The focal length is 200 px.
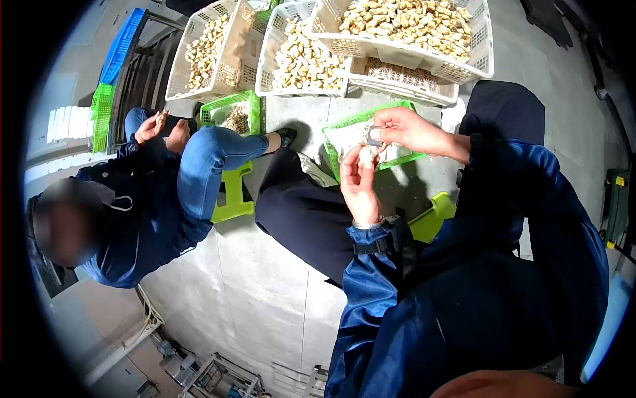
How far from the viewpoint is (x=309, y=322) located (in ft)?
3.410

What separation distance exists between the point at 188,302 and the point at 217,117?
152.7 cm

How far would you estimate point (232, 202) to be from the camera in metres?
0.792

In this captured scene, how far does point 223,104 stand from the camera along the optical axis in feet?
2.672

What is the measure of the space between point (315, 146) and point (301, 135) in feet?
0.242

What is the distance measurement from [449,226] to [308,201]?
1.018ft

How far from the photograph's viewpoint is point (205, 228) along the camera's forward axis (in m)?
0.601

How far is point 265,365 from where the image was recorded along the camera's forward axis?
1.278 metres

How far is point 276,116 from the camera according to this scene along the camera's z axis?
0.820 m

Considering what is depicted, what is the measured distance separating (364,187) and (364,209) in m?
0.037

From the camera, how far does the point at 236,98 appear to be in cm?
77.4

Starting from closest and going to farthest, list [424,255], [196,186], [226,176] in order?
[424,255] < [196,186] < [226,176]

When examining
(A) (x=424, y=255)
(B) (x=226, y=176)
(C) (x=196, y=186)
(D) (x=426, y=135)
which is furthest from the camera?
(B) (x=226, y=176)

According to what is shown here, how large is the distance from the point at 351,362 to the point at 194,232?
0.598 m

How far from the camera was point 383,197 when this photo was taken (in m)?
0.793

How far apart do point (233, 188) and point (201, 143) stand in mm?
439

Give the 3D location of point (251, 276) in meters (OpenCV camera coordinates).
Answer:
(-0.465, 0.444, 1.040)

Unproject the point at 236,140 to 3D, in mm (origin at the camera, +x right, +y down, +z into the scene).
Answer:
(-249, -151, 466)

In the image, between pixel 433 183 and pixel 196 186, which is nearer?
pixel 196 186

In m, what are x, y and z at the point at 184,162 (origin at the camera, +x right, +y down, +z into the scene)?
(-0.367, -0.091, 0.401)

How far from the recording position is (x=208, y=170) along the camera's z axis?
16.52 inches

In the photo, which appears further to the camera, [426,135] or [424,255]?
[424,255]
